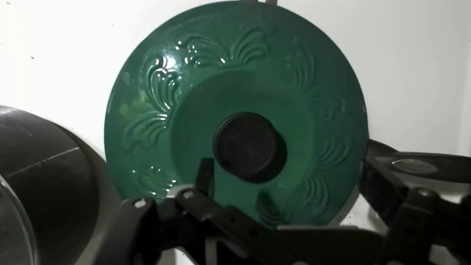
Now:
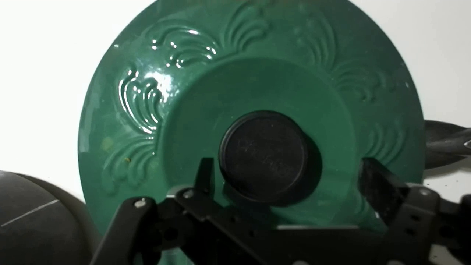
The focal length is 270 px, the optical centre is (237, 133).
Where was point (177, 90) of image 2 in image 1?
[191, 84]
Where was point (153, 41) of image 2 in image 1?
[179, 42]
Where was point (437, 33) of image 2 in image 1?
[398, 74]
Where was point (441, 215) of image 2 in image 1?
on the gripper
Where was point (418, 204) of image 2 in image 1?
on the gripper
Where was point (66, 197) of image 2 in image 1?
[83, 145]
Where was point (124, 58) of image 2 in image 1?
[154, 51]
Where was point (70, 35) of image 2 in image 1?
[108, 16]
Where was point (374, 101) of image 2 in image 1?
[333, 120]
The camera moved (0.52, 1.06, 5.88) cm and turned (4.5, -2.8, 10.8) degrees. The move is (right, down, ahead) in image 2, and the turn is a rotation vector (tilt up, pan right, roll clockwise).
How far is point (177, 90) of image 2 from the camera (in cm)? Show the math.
Same point in image 1: (191, 84)
Lens distortion: small
Without the rotation = (191, 84) rotated by (-4.5, 2.8, -10.8) degrees = (199, 114)
Parallax in y = 114 - 90 = 24 px
Pixels from centre = 114 - 133 = -19 px
Depth = (focal length × move down - pixels from centre × move ahead) / parallax = (270 × 1.06 - (-19) × 5.88) / 24 = (286.2 - (-111.72)) / 24 = 397.92 / 24 = 16.6 cm
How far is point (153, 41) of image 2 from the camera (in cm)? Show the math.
Same point in image 1: (179, 42)
Lens distortion: small
Without the rotation = (179, 42) rotated by (-4.5, 2.8, -10.8) degrees = (180, 76)
Parallax in y = 76 - 41 = 35 px
Pixels from centre = 76 - 133 = -57 px
Depth = (focal length × move down - pixels from centre × move ahead) / parallax = (270 × 1.06 - (-57) × 5.88) / 35 = (286.2 - (-335.16)) / 35 = 621.36 / 35 = 17.8 cm
